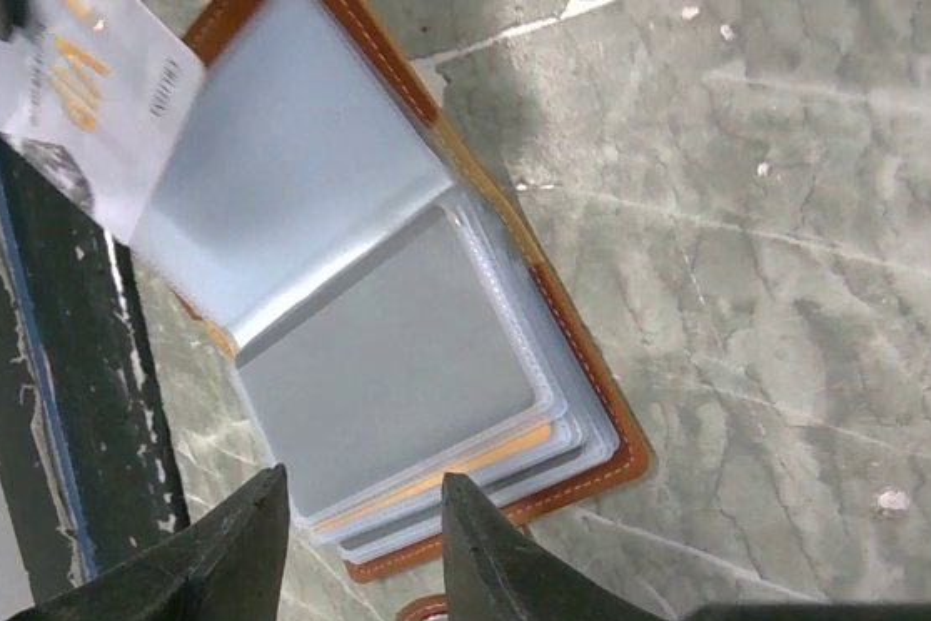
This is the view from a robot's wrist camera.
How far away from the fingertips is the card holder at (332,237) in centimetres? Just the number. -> 7.6
